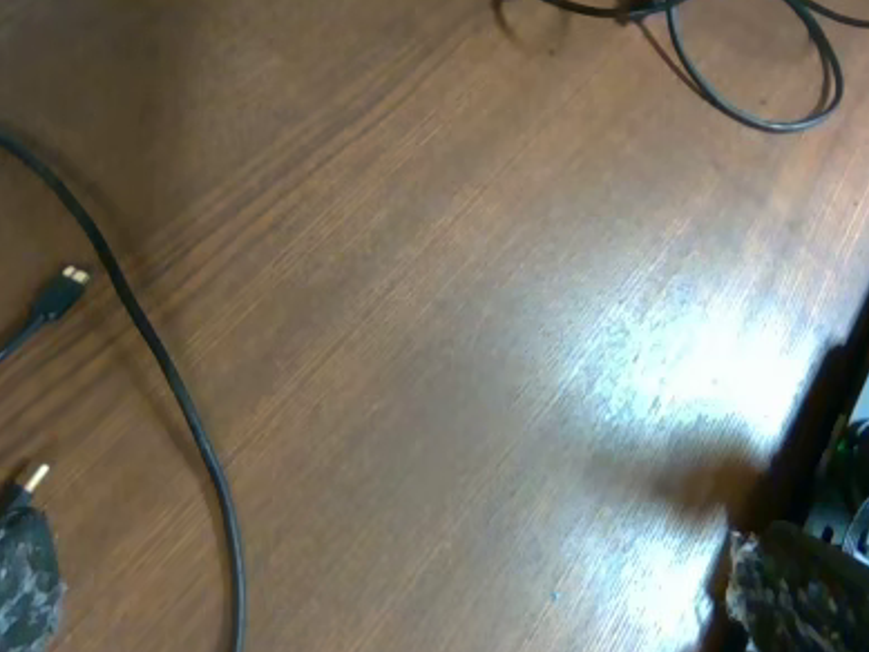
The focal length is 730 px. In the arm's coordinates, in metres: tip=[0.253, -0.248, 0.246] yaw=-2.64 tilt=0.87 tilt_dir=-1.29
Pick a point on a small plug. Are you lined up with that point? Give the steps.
Small plug: at (65, 286)
Where the gripper would land if it went straight down: (267, 580)
Gap right in the image ≈ -0.106 m
Gap up in the image ≈ 0.127 m
Image right, in the arm's axes = (cos(yaw), sin(yaw)) = (cos(-2.64), sin(-2.64)) = (-0.877, -0.481)
Image up, in the arm's axes = (-sin(yaw), cos(yaw)) = (0.481, -0.877)
Move = gap right × image right + gap up × image up = -0.106 × (-0.877, -0.481) + 0.127 × (0.481, -0.877) = (0.154, -0.060) m
Goal = tip + move = (0.253, -0.248) + (0.154, -0.060) = (0.407, -0.308) m
Length of the move = √(0.154² + (-0.060)²) = 0.165 m
Lined up (within 0.02 m)? 0.165 ≥ 0.02, so no
